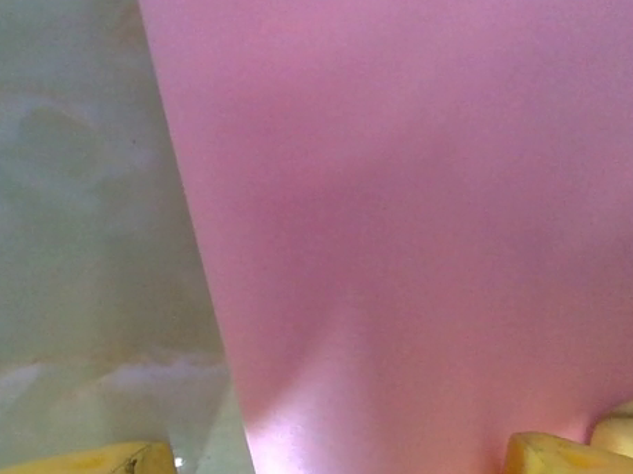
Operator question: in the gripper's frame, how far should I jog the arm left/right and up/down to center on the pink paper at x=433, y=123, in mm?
Right 16 millimetres / up 49 millimetres.
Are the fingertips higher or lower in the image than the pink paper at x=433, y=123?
Lower.
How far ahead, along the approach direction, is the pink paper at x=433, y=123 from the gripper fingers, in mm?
About 16 millimetres.
